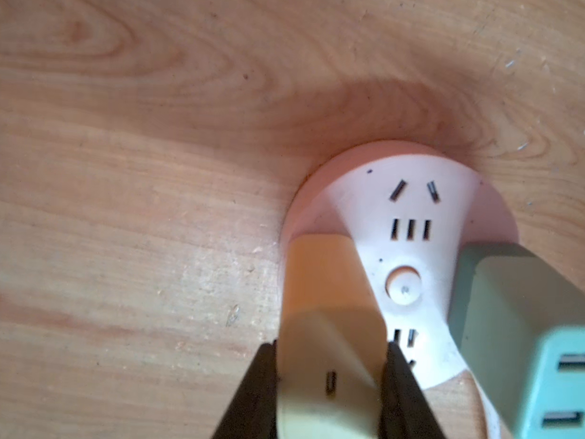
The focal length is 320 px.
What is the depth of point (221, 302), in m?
0.153
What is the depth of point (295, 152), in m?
0.138
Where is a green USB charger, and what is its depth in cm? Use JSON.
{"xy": [539, 343], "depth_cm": 9.4}
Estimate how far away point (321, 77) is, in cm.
13.1
